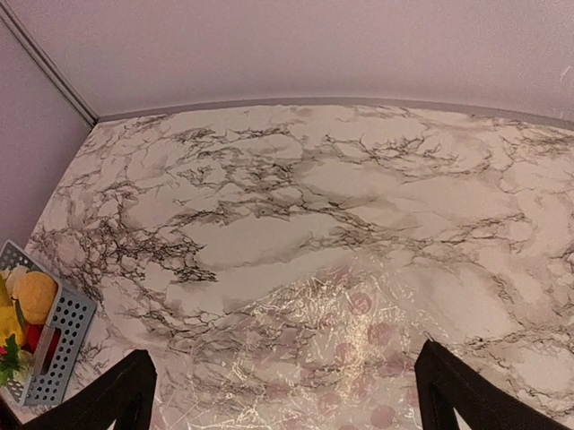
[request] What's the camera depth reading for the point at [146, 275] (centimeters)?
[reply] Depth: 41.8 centimetres.
[request] Give me the depth of the point at [506, 326]. Report lengths in centimeters.
[reply] It's roughly 25.6 centimetres from the lens.
[request] Depth reading at the point at [546, 222] (centimeters)?
[reply] Around 29.1 centimetres.
[request] What is the depth separation between the point at [208, 202] and the point at [183, 60], the farther of the two (centimeters)?
[reply] Just about 7.6 centimetres.
[request] Which is the closer of the two, the point at [381, 287] or the point at [279, 141]?
[reply] Pretty sure it's the point at [381, 287].
[request] How far are the point at [208, 202] and the point at [546, 222] from each other (centimeters)?
[reply] Roughly 47.5 centimetres in a straight line.
[request] Calculate the distance from the point at [381, 287] to the point at [146, 275]. Report lengths in centimeters.
[reply] Approximately 32.2 centimetres.
[request] How far are the point at [183, 60] and the point at [279, 141] from each other (centimeters)?
[reply] I'd say 26.7 centimetres.
